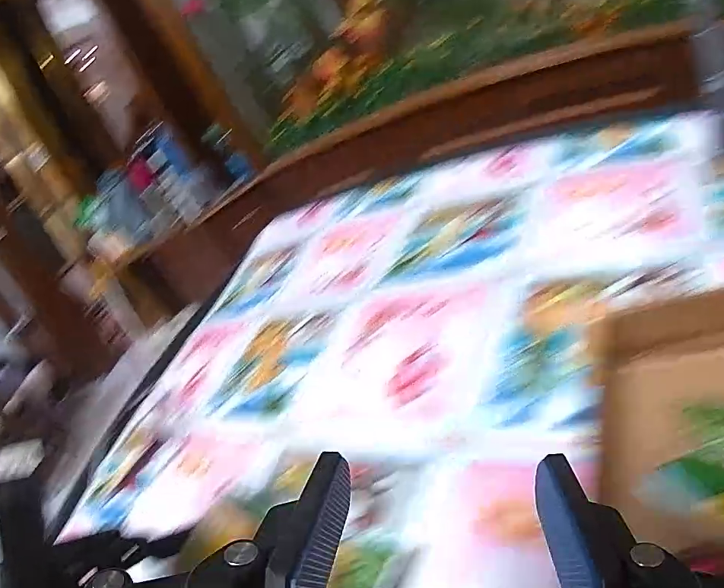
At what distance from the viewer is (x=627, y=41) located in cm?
86.9

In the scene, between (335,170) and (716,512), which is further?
(335,170)

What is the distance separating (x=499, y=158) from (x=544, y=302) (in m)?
0.269

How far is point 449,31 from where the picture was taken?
1124mm

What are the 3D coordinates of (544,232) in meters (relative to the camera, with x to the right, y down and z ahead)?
(0.147, -0.053, 0.359)

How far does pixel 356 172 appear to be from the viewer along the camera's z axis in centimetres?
140.2

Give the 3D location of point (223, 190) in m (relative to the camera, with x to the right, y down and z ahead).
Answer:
(-0.514, -0.381, 1.634)

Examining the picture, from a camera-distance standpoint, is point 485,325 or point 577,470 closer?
point 577,470

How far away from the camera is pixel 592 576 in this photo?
6.2 centimetres

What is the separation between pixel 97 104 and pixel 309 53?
53.08 inches

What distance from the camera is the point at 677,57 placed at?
83.7 centimetres

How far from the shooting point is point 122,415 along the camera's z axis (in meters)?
0.539

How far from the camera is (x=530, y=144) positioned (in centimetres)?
49.6

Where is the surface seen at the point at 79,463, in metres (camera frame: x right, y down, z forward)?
(-1.833, 0.983, 2.416)

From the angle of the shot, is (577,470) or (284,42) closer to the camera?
(577,470)

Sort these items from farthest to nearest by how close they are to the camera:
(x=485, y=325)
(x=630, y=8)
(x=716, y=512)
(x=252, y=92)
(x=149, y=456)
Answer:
(x=252, y=92), (x=630, y=8), (x=149, y=456), (x=485, y=325), (x=716, y=512)

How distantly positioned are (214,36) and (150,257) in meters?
0.909

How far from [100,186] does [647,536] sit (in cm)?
224.1

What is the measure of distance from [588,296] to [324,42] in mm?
1262

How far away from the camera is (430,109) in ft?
3.919

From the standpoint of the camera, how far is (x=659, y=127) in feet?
1.289

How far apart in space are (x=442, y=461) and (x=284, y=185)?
140.3 centimetres

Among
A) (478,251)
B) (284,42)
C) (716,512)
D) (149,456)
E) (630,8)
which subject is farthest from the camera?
(284,42)
